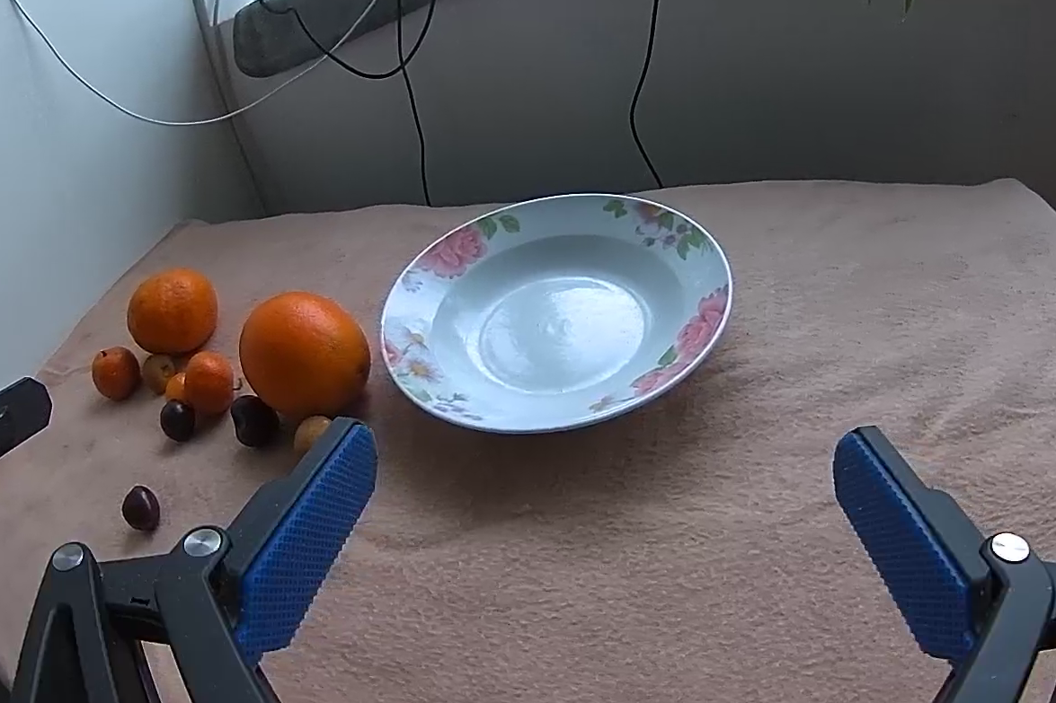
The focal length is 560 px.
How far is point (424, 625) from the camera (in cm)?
16.5
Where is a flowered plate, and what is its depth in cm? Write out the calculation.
Pixel: (554, 312)
Edge pixels: (383, 356), (729, 270)
Size in pixels = √((729 - 383)² + (356 - 270)²) = 357 px
True size ≈ 17.4 cm
Depth = focal length · true size / size in pixels = 560 · 17.4 / 357 = 27.3 cm
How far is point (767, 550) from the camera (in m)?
0.179
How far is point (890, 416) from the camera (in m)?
0.219
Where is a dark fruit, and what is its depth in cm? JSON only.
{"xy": [255, 422], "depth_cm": 23.7}
